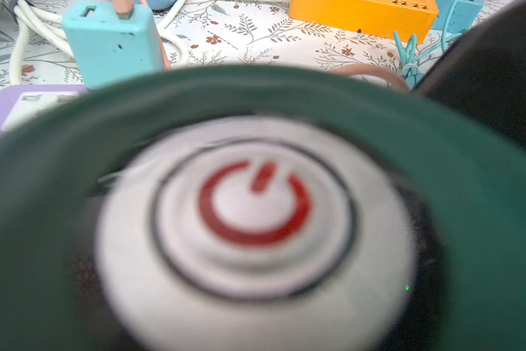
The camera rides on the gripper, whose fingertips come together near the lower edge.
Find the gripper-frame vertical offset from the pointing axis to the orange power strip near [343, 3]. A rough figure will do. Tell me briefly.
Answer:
Move the gripper 5 inches up.
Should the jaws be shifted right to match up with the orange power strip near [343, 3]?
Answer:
Yep.
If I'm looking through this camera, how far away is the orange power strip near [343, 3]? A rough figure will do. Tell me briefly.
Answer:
Somewhere near 11 inches.
